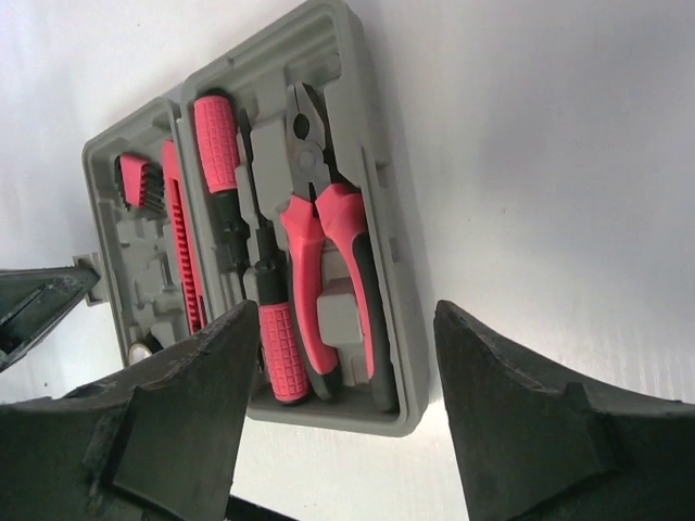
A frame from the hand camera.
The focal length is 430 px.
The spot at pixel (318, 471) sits 25.8 centimetres from the camera.
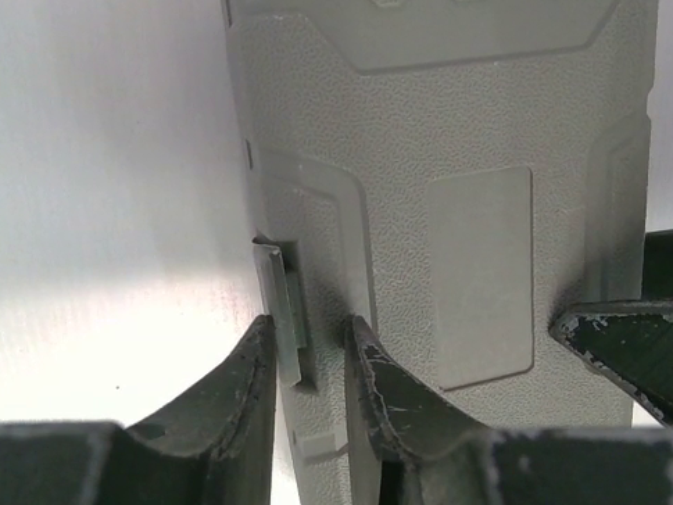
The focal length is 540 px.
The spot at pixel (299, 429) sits 15.3 centimetres from the camera.
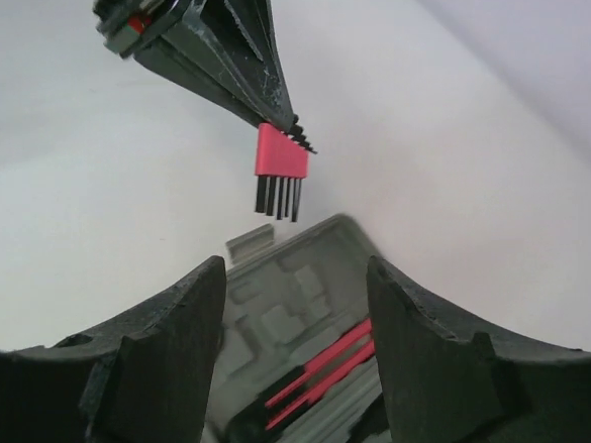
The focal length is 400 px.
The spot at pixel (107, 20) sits 17.4 centimetres from the camera.
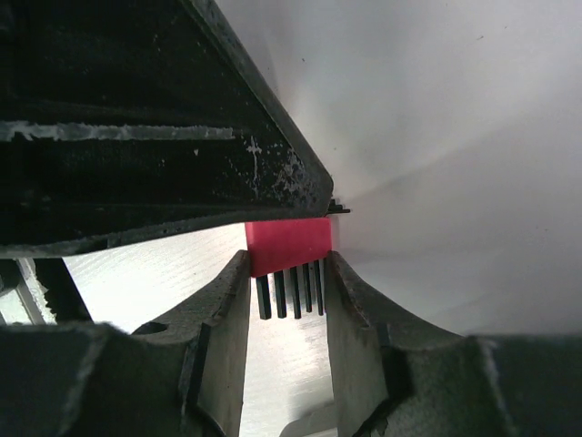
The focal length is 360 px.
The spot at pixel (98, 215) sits 7.4 centimetres from the camera.
